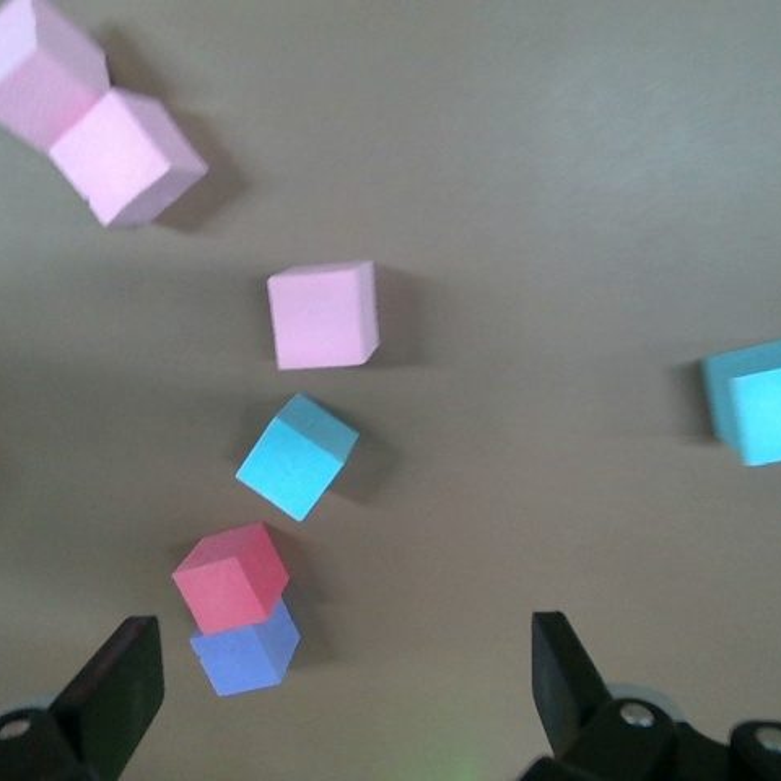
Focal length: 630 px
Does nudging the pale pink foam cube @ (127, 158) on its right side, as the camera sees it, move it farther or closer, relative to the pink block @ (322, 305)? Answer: farther
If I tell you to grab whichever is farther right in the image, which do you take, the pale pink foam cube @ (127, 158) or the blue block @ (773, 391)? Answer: the blue block
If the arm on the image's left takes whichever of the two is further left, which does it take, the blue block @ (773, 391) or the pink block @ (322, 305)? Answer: the pink block
